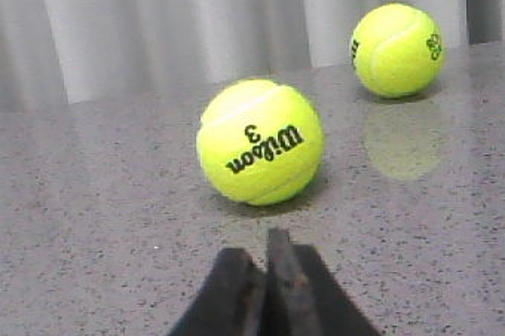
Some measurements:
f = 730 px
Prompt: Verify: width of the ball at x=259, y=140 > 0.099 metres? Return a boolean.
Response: False

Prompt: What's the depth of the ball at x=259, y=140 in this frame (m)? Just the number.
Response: 0.37

